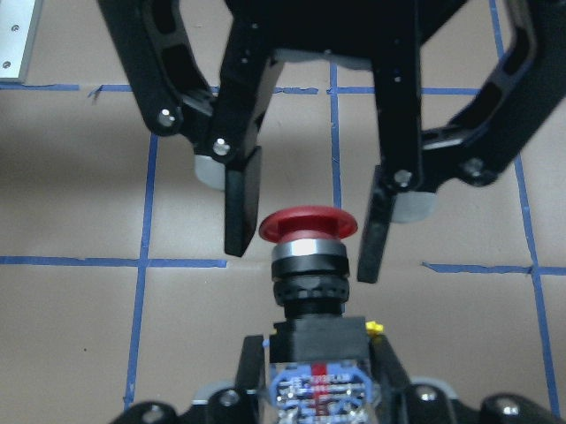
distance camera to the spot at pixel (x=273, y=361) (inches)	5.7
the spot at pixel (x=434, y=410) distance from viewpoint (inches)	4.1
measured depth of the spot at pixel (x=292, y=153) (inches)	21.1
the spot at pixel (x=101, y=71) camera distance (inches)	22.4
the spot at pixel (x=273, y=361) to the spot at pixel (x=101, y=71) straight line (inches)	21.8
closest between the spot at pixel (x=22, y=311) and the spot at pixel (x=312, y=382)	spot at pixel (x=312, y=382)
